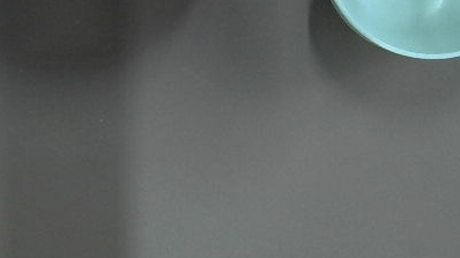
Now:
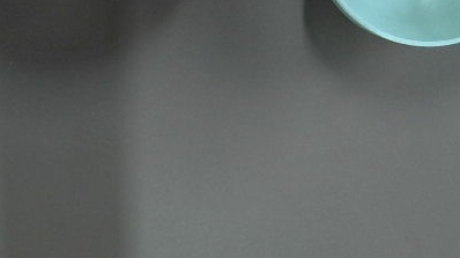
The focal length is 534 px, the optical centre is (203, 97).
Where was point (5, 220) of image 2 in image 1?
[12, 225]
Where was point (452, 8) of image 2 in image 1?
[454, 22]
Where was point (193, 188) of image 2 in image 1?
[198, 195]
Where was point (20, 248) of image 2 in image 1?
[27, 252]
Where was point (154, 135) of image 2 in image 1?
[160, 143]
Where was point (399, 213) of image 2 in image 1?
[401, 222]
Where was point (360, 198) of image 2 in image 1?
[362, 207]
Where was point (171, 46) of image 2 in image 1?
[179, 56]
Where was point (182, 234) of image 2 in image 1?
[186, 240]
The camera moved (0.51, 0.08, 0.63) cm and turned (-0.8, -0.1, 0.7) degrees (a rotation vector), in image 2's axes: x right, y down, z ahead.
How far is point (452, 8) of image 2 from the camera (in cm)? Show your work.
Same point in image 1: (454, 22)
Lens distortion: small
Corrected for the turn = (454, 22) rotated by (0.8, 0.1, -0.7) degrees = (455, 11)
Parallax in x = 455 - 452 = 3 px, too small to triangulate
Estimated depth ~ 35.0 cm
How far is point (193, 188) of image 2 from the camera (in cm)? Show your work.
Same point in image 1: (198, 195)
Lens distortion: small
Corrected for the turn = (198, 195) rotated by (0.8, 0.1, -0.7) degrees = (200, 187)
Parallax in x = 200 - 193 = 7 px, too small to triangulate
Estimated depth ~ 36.9 cm
